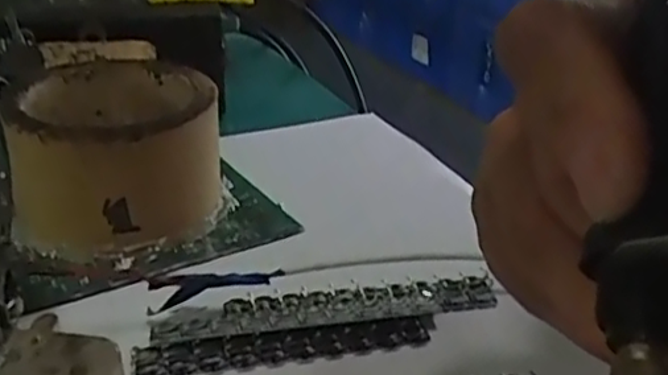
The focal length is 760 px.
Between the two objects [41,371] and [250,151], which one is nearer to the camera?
[41,371]

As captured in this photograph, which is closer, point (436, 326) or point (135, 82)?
point (436, 326)

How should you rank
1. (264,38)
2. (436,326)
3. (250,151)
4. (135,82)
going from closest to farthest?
(436,326) < (135,82) < (250,151) < (264,38)

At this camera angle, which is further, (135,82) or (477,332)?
(135,82)

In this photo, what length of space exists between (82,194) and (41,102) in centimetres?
6.5

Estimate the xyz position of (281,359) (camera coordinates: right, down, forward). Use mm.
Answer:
(-19, 63, 275)

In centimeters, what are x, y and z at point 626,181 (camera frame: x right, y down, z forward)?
(5.3, -0.1, 13.8)

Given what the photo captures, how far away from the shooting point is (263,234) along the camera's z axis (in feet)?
1.145

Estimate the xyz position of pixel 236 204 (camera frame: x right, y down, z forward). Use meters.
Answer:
(-0.048, 0.008, 0.375)

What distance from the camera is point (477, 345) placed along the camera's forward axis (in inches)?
11.28

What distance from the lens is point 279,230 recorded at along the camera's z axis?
0.355m

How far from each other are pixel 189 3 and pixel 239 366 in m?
0.258

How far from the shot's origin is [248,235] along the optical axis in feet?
1.147

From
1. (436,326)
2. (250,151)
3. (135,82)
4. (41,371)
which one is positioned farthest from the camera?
(250,151)

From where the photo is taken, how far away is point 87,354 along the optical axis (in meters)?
0.239

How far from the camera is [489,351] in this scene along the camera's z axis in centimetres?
28.1

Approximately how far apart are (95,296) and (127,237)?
0.034 m

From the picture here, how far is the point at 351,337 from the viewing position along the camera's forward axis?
0.283 meters

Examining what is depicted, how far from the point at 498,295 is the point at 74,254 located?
180mm

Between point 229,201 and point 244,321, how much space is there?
0.099 metres

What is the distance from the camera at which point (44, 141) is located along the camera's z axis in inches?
11.83

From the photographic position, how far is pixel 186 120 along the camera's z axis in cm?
32.2

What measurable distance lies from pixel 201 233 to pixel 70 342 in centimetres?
10.8
